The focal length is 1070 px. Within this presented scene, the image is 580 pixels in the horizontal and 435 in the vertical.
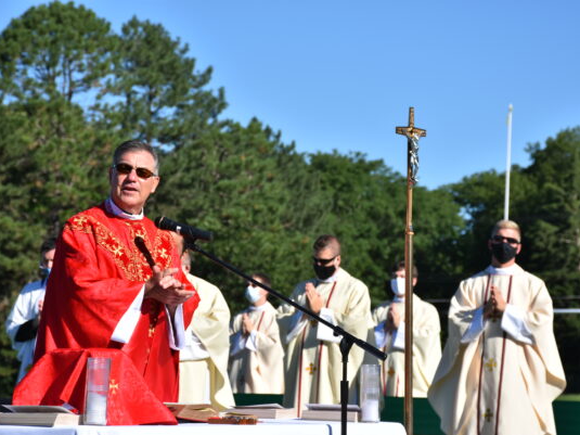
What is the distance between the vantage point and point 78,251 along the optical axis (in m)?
5.06

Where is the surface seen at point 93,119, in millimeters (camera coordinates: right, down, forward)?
(-6280, -3123, 34350)

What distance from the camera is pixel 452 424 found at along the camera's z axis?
31.1ft

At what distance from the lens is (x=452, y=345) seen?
377 inches

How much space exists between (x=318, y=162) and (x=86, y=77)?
28.6m

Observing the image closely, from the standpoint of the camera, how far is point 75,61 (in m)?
34.4

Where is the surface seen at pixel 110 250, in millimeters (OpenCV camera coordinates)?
(-875, 158, 5221)

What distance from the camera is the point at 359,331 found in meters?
10.6

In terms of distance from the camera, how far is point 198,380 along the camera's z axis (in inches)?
397

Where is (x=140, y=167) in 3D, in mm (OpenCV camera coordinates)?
(-736, -245, 5278)

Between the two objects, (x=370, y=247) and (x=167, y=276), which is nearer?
(x=167, y=276)

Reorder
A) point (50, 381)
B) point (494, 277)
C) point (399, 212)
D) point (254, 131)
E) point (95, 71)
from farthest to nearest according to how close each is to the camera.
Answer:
point (399, 212) > point (254, 131) > point (95, 71) > point (494, 277) > point (50, 381)

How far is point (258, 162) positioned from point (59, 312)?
111 feet

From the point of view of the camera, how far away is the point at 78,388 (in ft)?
15.0

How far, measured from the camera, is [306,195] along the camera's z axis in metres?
51.0

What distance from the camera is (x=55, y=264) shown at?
5.11 m

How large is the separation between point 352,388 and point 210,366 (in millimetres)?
1497

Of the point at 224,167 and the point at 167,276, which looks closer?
the point at 167,276

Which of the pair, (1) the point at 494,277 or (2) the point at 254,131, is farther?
(2) the point at 254,131

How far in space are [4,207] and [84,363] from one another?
2715 centimetres

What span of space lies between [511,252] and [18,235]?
851 inches

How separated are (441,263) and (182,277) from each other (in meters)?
52.6

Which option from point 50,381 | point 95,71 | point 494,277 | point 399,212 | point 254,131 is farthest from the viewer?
point 399,212
